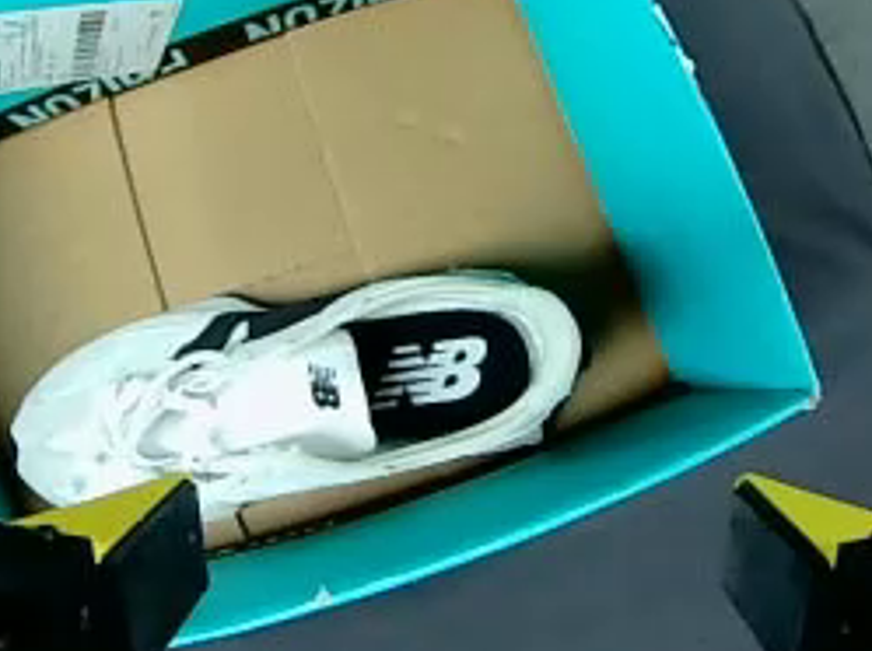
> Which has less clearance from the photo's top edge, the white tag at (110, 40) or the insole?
the white tag
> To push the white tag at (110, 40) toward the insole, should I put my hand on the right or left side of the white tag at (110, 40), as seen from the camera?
left
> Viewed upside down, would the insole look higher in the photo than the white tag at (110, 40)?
yes
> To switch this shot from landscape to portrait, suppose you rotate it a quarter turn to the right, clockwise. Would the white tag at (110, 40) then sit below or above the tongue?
above
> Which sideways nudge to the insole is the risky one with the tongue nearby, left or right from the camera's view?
left
